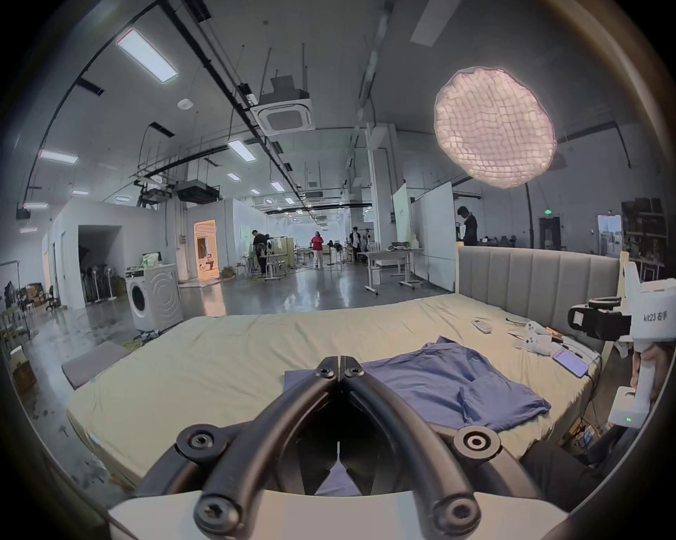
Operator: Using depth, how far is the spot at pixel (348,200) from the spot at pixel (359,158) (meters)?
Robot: 1.75 m.
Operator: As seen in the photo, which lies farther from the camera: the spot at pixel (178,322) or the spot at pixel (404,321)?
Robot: The spot at pixel (178,322).
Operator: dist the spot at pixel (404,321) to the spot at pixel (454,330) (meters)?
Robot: 0.27 m.
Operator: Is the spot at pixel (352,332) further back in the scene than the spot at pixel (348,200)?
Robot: No.
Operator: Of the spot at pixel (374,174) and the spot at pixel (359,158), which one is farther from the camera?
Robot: The spot at pixel (359,158).
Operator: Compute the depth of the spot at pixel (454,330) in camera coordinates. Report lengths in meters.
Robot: 0.79 m.
